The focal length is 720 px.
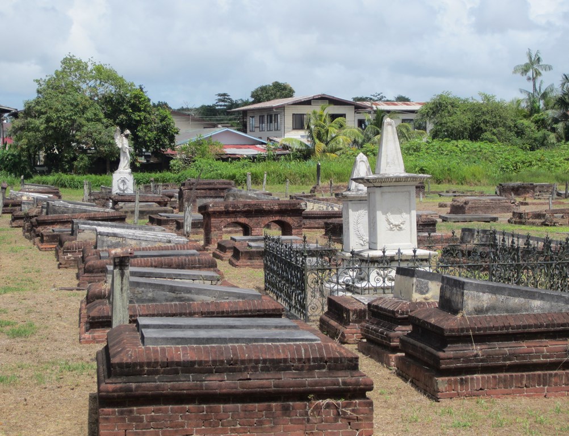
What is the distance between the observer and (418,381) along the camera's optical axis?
6469mm

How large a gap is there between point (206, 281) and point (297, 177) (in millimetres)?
35265

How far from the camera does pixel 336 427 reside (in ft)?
16.6

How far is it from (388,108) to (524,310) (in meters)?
64.7

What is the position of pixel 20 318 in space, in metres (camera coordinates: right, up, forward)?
(-3.50, -1.33, 9.57)

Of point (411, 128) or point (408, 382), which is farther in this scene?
point (411, 128)

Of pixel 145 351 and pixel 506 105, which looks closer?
pixel 145 351

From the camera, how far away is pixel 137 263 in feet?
35.5

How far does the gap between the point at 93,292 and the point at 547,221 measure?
18.1 meters

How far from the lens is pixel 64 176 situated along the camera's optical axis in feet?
148

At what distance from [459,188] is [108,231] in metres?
29.9

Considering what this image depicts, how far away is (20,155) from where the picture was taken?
163 ft

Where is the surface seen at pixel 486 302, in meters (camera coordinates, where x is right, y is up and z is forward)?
(1.74, -0.73, 6.20)

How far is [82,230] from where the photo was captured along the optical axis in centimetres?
1553

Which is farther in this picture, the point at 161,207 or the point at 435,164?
the point at 435,164

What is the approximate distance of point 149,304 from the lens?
7.44 meters

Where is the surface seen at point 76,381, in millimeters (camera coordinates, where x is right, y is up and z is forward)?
(-1918, -1514, 6684)

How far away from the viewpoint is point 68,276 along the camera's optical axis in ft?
44.1

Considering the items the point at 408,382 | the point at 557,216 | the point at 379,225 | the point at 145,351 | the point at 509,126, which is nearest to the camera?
the point at 145,351

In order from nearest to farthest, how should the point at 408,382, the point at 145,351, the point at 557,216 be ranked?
the point at 145,351
the point at 408,382
the point at 557,216

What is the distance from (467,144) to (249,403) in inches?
1859

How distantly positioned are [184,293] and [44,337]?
191cm

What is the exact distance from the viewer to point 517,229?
864 inches
